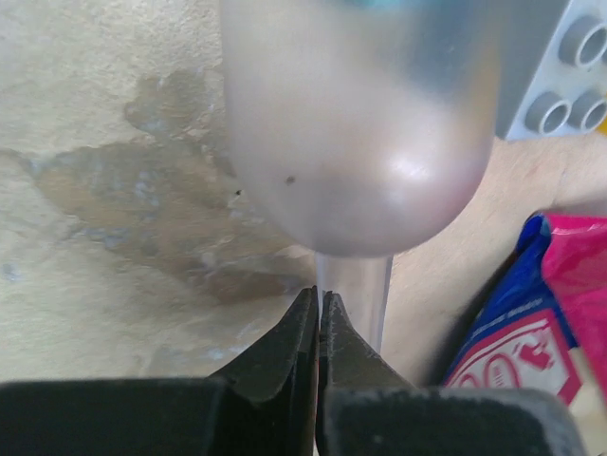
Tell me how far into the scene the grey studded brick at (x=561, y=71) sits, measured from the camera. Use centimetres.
8.2
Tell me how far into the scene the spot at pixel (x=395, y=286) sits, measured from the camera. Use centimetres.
17.6
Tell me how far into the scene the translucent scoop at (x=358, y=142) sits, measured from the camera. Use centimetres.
10.2
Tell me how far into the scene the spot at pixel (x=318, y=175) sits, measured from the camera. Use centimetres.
10.5
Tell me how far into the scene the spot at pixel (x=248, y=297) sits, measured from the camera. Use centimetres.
14.4
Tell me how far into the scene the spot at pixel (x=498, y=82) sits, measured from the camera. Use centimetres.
9.2
